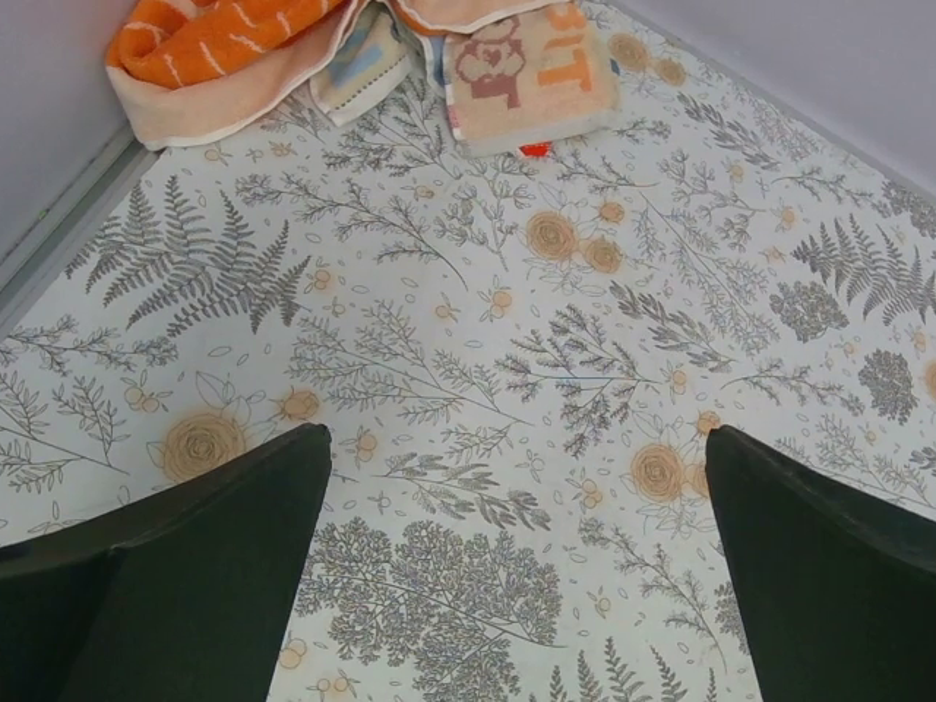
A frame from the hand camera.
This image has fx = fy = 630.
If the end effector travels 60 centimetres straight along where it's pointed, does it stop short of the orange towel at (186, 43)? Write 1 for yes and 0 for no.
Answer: 0
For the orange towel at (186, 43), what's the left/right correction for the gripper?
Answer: Left: 20.3 centimetres.
